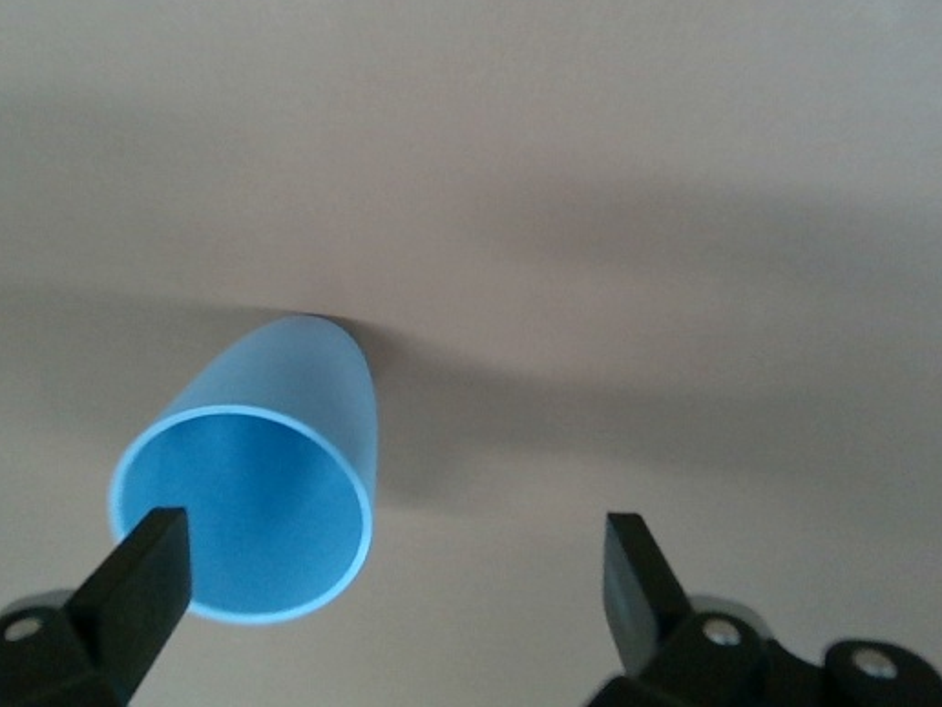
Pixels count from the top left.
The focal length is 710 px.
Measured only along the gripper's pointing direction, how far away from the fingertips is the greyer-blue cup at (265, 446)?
I'd say 12.4 cm.

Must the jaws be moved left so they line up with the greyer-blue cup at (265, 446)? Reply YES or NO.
YES

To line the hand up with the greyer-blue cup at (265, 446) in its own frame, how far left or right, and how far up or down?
Shift 6.4 cm to the left and 2.7 cm down.

